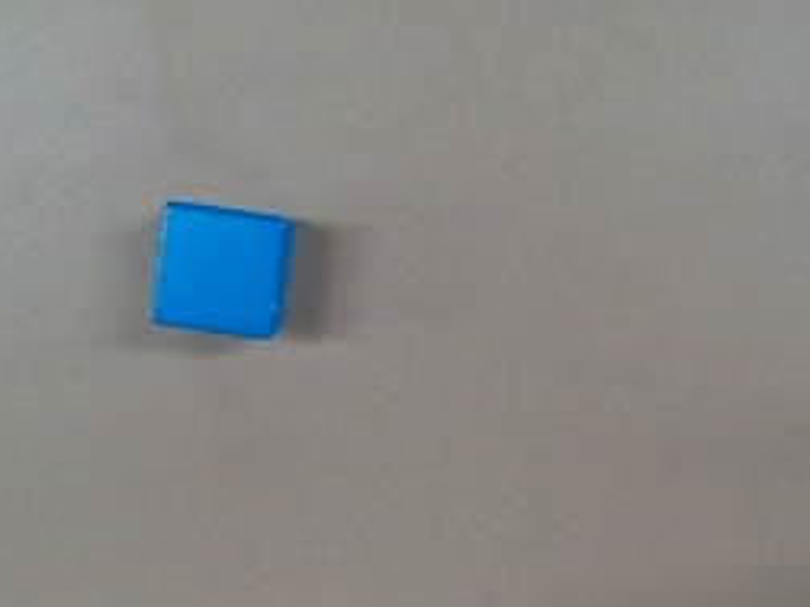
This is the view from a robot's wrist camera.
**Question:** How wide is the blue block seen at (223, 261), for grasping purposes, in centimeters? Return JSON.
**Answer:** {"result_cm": 5.2}

